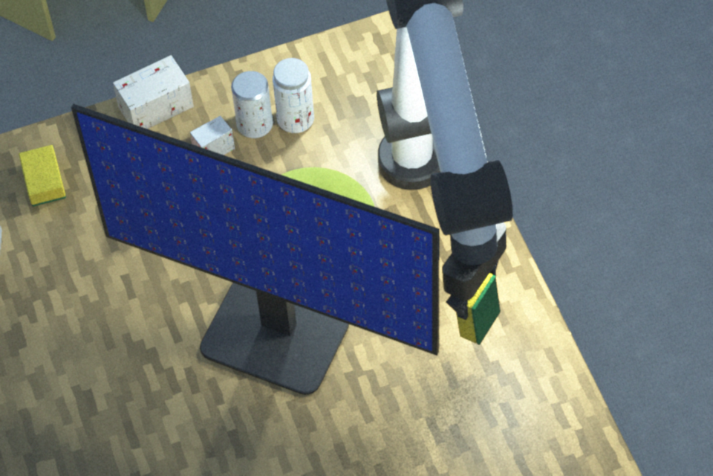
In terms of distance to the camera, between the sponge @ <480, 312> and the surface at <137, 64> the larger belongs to the surface at <137, 64>.
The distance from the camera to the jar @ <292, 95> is 11.2 ft.
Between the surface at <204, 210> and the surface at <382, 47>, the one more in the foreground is the surface at <204, 210>.
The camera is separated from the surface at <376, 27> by 12.0 ft.
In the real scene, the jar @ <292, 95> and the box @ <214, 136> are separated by 0.5 ft, point to point.
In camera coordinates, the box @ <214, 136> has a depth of 11.3 ft.
